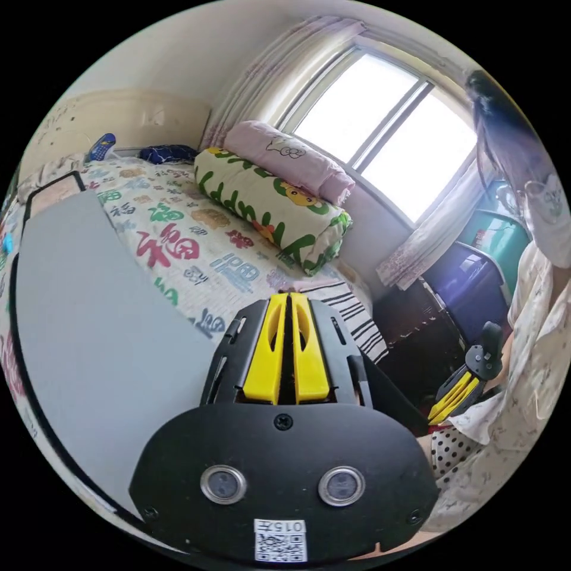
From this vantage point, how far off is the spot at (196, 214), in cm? 79.6cm
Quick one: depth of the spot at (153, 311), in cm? 38.9cm
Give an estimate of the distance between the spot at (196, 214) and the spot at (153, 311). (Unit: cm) 64.9cm
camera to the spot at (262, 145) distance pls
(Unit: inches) 31.2in
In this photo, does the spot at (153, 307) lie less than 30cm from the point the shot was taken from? no
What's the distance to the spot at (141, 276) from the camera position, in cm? 42.2cm
